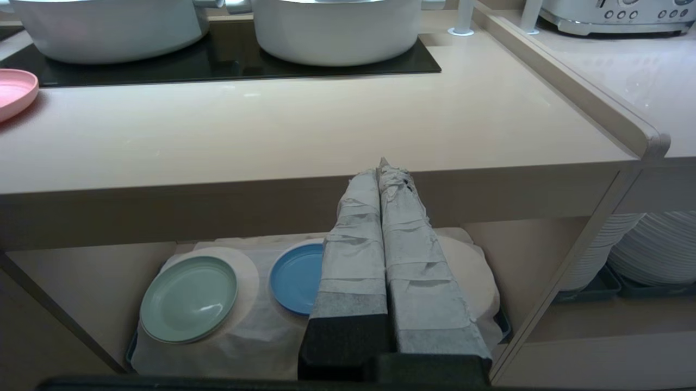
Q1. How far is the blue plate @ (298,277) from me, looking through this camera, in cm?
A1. 77.6 cm

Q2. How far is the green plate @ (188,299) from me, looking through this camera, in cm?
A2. 73.5 cm

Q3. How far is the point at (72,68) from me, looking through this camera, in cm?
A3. 62.3 cm

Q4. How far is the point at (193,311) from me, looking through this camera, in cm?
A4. 71.5 cm

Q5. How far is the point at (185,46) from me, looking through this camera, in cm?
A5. 67.7 cm

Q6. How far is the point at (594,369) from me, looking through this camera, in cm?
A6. 86.3 cm

